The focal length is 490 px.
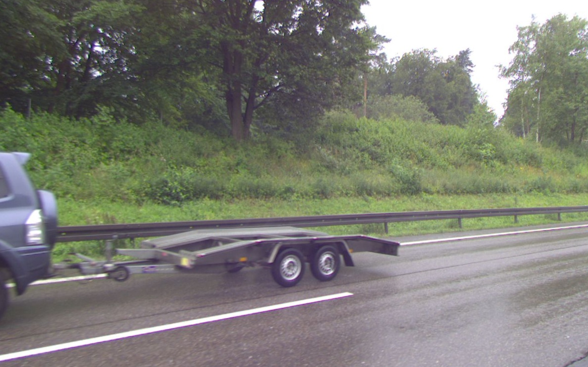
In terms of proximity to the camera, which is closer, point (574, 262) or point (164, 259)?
point (164, 259)

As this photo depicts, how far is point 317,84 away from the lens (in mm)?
21392

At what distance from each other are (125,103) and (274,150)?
1032 cm

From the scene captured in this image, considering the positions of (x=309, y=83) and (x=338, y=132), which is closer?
(x=309, y=83)

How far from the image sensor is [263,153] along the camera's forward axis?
69.2ft

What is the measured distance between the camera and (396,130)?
27.5 m

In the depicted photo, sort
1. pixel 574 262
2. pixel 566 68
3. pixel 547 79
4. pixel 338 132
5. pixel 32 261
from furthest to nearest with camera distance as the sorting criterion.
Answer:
pixel 547 79 > pixel 566 68 > pixel 338 132 > pixel 574 262 > pixel 32 261

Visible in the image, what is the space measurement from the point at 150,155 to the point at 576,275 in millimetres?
13685

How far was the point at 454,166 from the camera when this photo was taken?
26231mm

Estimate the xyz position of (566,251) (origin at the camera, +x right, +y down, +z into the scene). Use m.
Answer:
(6.50, 1.57, 11.32)

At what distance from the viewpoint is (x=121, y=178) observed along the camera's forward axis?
14.5m

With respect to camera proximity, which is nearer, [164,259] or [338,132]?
[164,259]

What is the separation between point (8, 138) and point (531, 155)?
29.8 metres

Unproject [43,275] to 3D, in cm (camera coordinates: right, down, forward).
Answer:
(-296, 105, 606)

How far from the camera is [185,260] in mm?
7854

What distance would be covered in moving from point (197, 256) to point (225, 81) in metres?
14.5

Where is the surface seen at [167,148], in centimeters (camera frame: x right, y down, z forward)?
(-434, -115, 1740)

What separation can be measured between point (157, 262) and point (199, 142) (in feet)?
37.6

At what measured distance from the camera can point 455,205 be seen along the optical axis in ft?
65.5

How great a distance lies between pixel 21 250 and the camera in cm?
556

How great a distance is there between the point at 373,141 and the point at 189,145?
1020cm

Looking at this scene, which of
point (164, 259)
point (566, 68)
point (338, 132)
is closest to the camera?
point (164, 259)

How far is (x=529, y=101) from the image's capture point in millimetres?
37404
